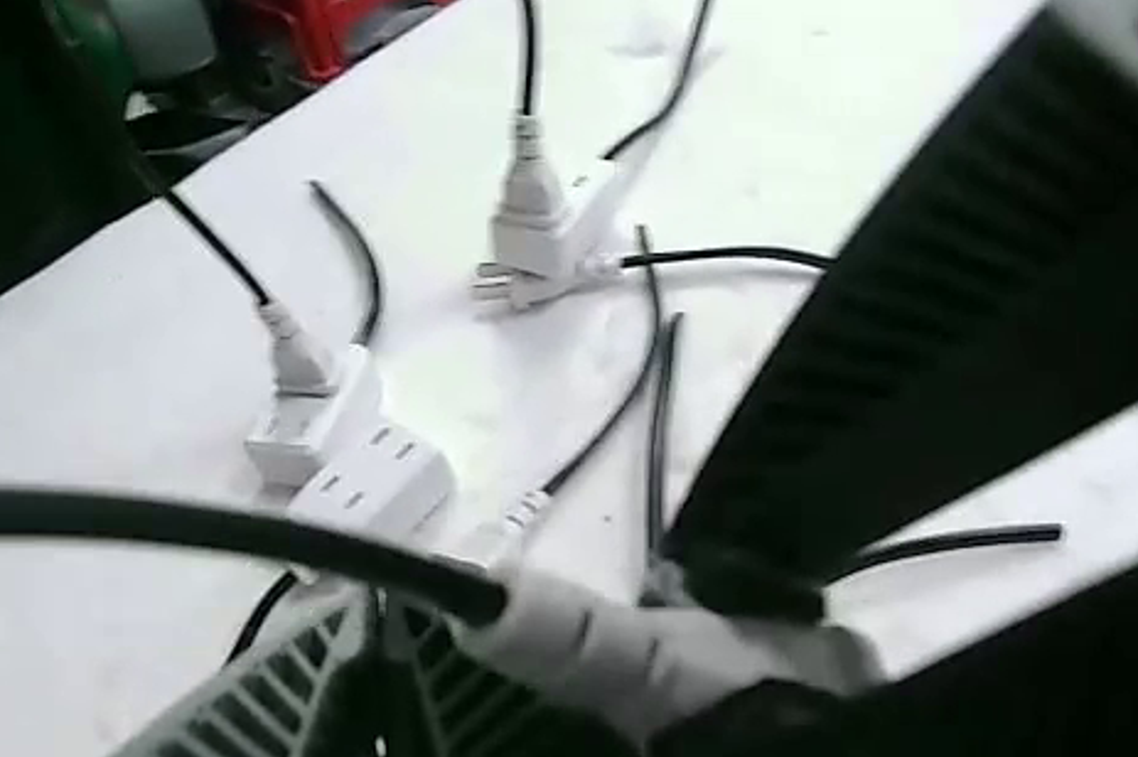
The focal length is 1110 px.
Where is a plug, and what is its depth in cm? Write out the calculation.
Position in the image: (303, 428)
Endpoints: (259, 467), (375, 368)
Size in the image = sqrt((375 - 259)^2 + (467 - 368)^2) = 153 px
Real size: about 5.2 cm
Depth = focal length * real size / size in the image = 1110 * 5.2 / 153 = 37.7 cm
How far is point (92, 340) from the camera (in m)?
0.468
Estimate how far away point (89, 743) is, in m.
0.326
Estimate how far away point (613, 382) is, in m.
0.360
